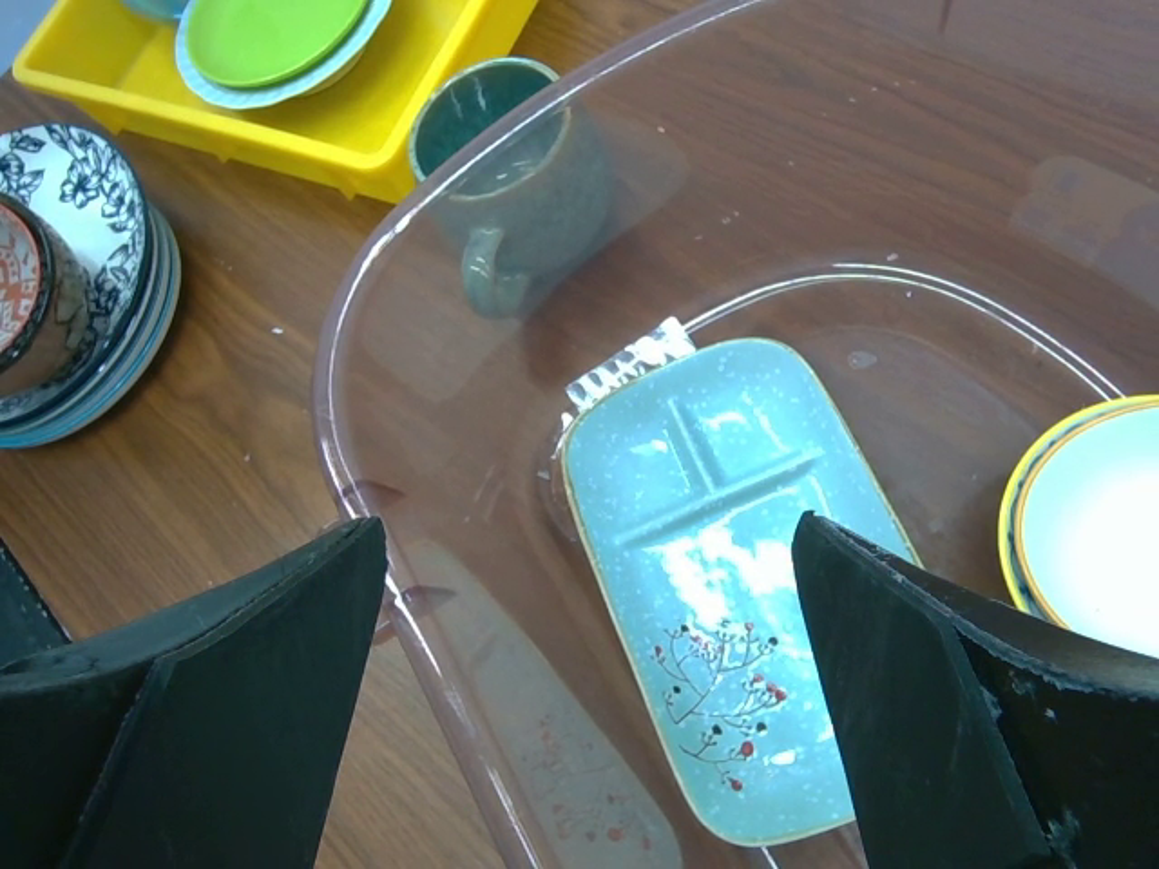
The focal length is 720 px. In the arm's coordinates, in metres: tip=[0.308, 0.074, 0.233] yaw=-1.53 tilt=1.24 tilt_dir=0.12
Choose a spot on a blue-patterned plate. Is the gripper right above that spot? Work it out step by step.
Blue-patterned plate: pixel (694, 469)
Going straight down, the gripper lands at: (693, 629)
Gap right in the picture ≈ 0.004 m
Gap up in the picture ≈ 0.079 m
Picture right, in the arm's axes = (cos(yaw), sin(yaw)) = (cos(-1.53), sin(-1.53)) = (0.041, -0.999)
Picture up, in the arm's axes = (-sin(yaw), cos(yaw)) = (0.999, 0.041)
Move = gap right × picture right + gap up × picture up = 0.004 × (0.041, -0.999) + 0.079 × (0.999, 0.041) = (0.079, -0.001) m
Goal = tip + move = (0.308, 0.074) + (0.079, -0.001) = (0.387, 0.073) m
Length of the move = √(0.079² + (-0.001)²) = 0.079 m
Lined up (within 0.02 m)? 0.079 ≥ 0.02, so no
